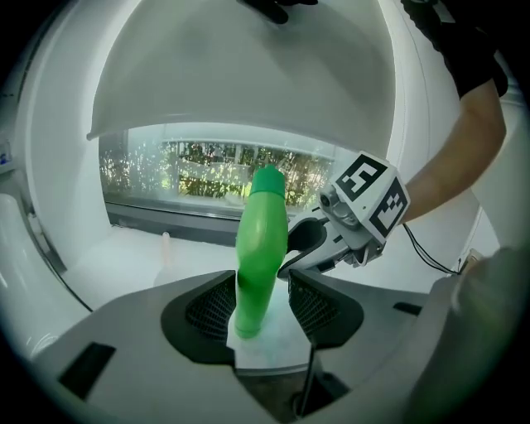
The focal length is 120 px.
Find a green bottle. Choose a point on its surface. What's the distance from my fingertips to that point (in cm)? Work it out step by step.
Where the fingertips would meet: at (274, 268), depth ~ 11.0 cm
Green bottle: at (262, 233), depth ~ 8.5 cm
Forward = object depth - fingertip depth = 8.5 - 11.0 = -2.5 cm
Right of the fingertips ~ -1.1 cm
Down from the fingertips ~ -3.8 cm
Straight-line distance = sqrt(forward**2 + right**2 + down**2) = sqrt((-2.5)**2 + (-1.1)**2 + (-3.8)**2) = 4.7 cm
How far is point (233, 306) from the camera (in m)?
0.089
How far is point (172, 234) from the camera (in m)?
0.336
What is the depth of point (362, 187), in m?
0.106
